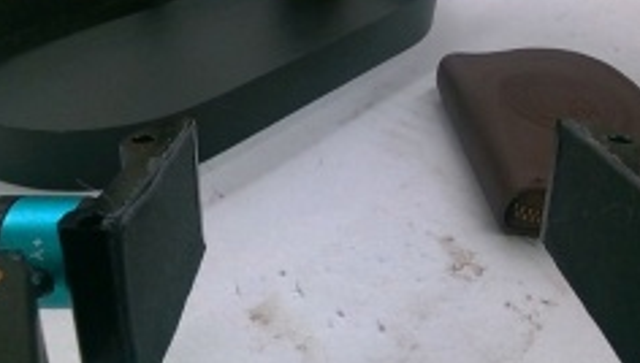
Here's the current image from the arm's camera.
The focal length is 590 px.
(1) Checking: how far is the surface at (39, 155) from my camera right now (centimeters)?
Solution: approx. 22 centimeters
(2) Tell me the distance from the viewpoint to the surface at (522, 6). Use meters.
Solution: approx. 0.39 meters
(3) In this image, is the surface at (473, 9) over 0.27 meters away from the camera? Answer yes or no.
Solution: yes
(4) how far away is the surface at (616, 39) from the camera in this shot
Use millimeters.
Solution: approx. 362 millimeters
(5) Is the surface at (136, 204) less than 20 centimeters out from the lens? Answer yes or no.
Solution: yes
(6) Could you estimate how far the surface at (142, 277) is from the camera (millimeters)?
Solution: approx. 82 millimeters
